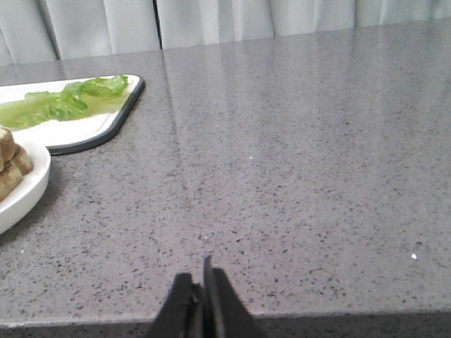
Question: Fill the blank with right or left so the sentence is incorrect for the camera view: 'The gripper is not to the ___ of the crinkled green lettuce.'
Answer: right

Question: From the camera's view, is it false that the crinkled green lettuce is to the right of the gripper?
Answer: yes

